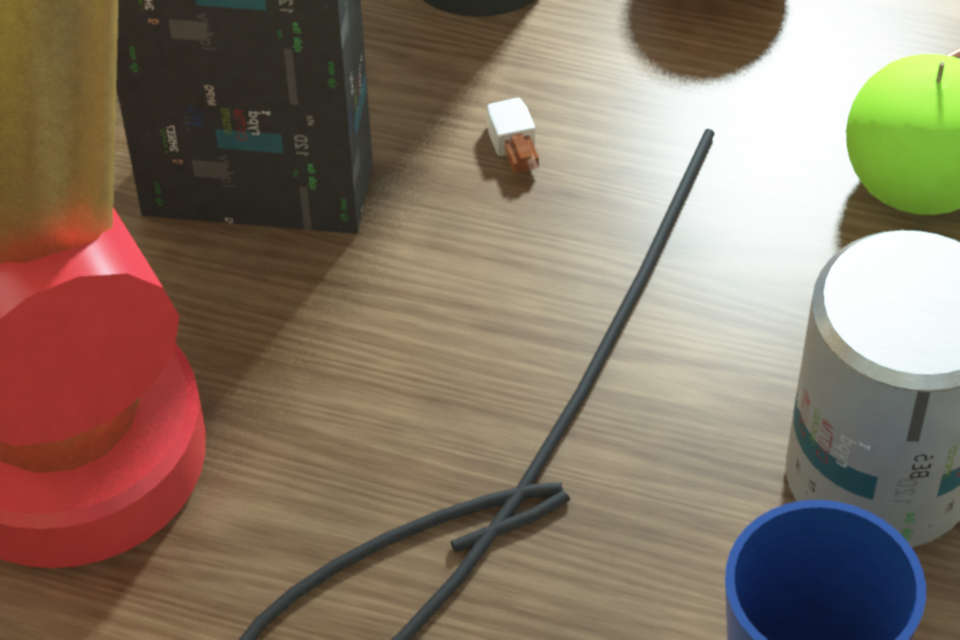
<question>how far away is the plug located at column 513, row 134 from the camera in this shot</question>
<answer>about 38.8 inches</answer>
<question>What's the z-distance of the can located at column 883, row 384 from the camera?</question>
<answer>about 30.7 inches</answer>
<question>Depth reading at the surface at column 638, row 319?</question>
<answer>about 36.8 inches</answer>
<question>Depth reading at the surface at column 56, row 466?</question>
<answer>about 33.3 inches</answer>
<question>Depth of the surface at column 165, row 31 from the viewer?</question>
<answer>about 34.8 inches</answer>
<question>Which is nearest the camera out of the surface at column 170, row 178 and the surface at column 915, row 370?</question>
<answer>the surface at column 915, row 370</answer>
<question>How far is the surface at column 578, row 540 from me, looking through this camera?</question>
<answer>about 34.1 inches</answer>
